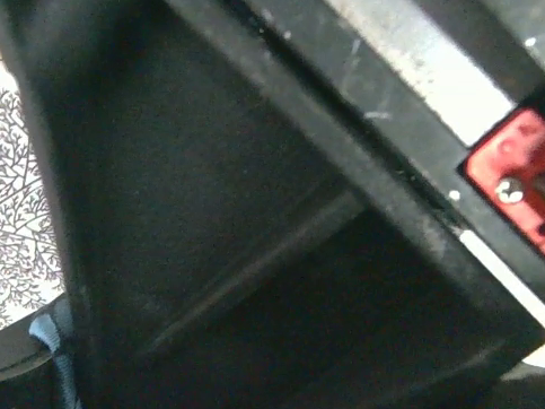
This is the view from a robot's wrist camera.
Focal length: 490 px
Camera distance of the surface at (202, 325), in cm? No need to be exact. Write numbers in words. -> seven centimetres
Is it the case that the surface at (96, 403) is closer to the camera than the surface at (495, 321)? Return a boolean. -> false
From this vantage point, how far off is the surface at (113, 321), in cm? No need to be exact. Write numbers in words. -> seven centimetres
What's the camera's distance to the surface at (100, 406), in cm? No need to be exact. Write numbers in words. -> eight centimetres
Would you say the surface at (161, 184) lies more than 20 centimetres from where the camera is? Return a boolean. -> false
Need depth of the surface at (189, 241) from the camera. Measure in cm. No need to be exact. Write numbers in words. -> seven centimetres
